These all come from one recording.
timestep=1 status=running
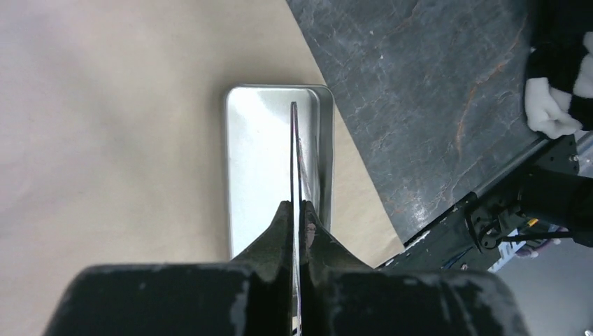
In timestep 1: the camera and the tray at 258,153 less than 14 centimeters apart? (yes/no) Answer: no
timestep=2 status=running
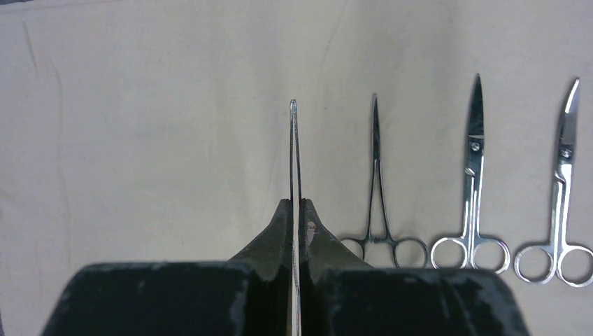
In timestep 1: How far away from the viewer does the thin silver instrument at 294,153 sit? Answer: 26 centimeters
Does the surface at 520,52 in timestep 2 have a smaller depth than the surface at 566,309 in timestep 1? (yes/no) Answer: yes
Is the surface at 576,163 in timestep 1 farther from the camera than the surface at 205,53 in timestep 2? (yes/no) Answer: yes
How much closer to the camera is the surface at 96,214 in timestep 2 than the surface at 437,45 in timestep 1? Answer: 7 centimeters
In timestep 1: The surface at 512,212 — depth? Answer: 38 centimeters
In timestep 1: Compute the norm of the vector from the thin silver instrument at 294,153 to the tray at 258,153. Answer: 3 centimeters
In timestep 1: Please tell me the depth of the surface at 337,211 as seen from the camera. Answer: 29 centimeters
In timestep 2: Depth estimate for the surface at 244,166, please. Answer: 22 centimeters
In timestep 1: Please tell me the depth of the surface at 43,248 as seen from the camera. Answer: 21 centimeters
